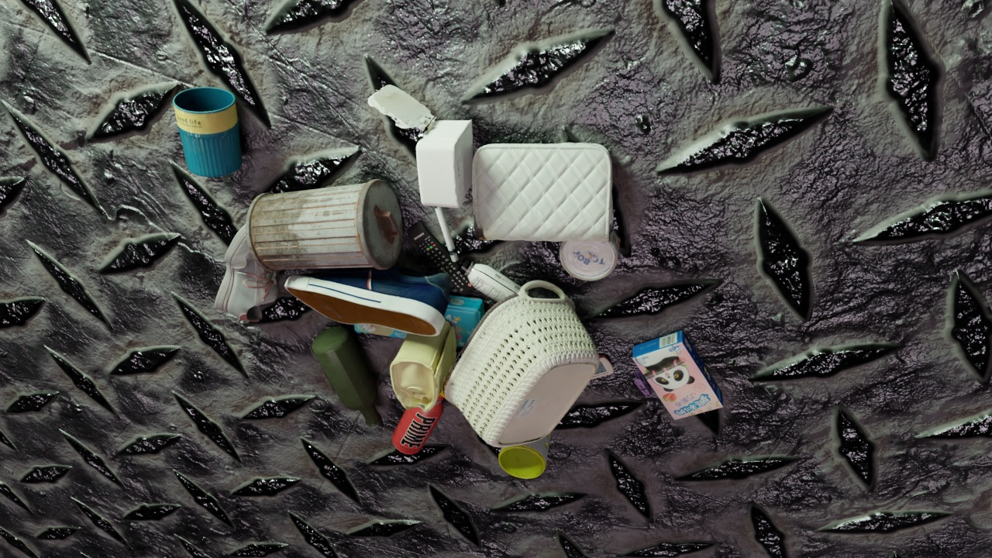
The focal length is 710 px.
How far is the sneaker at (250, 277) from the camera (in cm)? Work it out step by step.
Opposite edges: (246, 222), (224, 313)
Actual span across the line of sight ~ 15.4 cm
Apparent span = sqrt((246 - 224)**2 + (313 - 222)**2) = 94 px
Distance = focal length * actual span / apparent span = 710 * 15.4 / 94 = 116.3 cm
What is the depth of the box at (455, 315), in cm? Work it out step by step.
Opposite edges: (354, 324), (467, 340)
Actual span across the line of sight ~ 19.1 cm
Apparent span = sqrt((467 - 354)**2 + (340 - 324)**2) = 114 px
Distance = focal length * actual span / apparent span = 710 * 19.1 / 114 = 119.0 cm
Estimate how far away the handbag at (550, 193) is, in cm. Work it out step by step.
Opposite edges: (471, 192), (611, 192)
Actual span across the line of sight ~ 19.2 cm
Apparent span = 611 - 471 = 140 px
Distance = focal length * actual span / apparent span = 710 * 19.2 / 140 = 97.4 cm
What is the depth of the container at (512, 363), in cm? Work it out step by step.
Opposite edges: (572, 302), (473, 429)
Actual span across the line of sight ~ 24.6 cm
Apparent span = sqrt((572 - 473)**2 + (429 - 302)**2) = 161 px
Distance = focal length * actual span / apparent span = 710 * 24.6 / 161 = 108.5 cm
